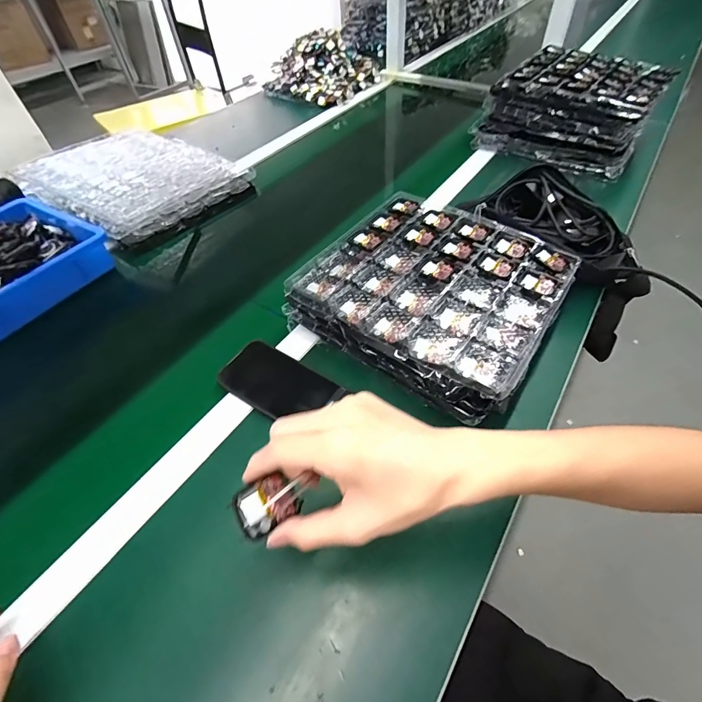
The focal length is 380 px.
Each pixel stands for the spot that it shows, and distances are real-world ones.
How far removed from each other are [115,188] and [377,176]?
1.07 metres

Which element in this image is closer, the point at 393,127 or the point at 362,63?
the point at 362,63

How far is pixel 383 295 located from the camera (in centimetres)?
45.3

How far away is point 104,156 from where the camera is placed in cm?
74.0

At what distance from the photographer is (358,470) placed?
237 millimetres

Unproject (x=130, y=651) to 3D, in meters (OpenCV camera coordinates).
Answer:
(-0.212, 0.291, 0.372)

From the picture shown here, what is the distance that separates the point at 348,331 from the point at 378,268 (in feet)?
0.36

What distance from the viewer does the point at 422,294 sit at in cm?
45.3

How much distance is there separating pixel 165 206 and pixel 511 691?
2.904ft

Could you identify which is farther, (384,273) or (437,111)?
(437,111)

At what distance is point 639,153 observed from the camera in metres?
0.77

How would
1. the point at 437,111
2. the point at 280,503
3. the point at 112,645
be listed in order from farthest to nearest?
the point at 437,111 > the point at 112,645 > the point at 280,503

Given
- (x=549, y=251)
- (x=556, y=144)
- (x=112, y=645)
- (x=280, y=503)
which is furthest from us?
(x=556, y=144)

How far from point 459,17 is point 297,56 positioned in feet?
2.60

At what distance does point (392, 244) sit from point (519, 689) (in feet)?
1.89

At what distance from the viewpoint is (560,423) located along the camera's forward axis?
1.17m

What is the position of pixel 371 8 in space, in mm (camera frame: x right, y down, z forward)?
(74, -1169, 1288)

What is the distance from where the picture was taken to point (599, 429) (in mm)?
306

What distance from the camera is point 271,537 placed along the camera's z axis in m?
0.27

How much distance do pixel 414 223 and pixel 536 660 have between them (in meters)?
0.58

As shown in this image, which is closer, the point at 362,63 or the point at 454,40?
the point at 362,63

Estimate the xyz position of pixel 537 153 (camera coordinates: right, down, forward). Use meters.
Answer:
(0.390, -0.411, 0.777)

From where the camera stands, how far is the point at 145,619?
389 millimetres
